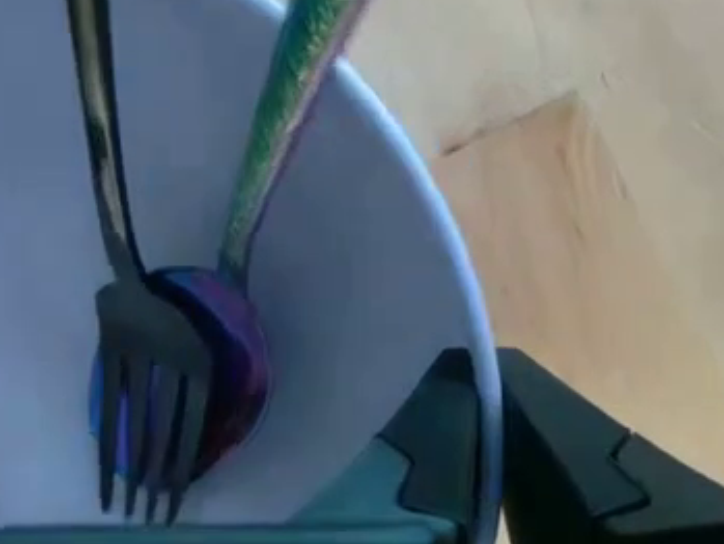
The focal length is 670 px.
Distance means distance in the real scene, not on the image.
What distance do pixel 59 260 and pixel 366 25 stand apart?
8.6 centimetres

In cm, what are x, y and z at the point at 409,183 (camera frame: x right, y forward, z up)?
(0.7, 9.4, 1.2)

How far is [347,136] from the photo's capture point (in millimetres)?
101

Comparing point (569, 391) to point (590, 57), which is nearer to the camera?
point (569, 391)

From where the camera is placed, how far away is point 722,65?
13.8cm

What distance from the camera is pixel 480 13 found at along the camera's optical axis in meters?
0.15

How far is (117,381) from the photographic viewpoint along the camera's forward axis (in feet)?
0.48

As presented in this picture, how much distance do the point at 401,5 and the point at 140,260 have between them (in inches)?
3.21

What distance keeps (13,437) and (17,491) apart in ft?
0.04

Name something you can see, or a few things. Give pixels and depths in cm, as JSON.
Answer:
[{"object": "dark fork", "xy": [102, 148], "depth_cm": 12.6}, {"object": "spoon", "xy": [299, 44], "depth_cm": 8.4}]

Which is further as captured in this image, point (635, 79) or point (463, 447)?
point (635, 79)

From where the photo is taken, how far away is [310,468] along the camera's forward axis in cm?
13.8

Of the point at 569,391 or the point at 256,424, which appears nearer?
the point at 569,391

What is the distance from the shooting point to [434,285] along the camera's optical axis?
10.2 cm

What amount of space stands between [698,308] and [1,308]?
153 millimetres

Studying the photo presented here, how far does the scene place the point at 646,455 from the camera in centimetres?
6.7

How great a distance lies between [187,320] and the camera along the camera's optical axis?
138mm

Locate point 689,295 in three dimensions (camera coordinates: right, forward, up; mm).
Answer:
(74, 146, -5)
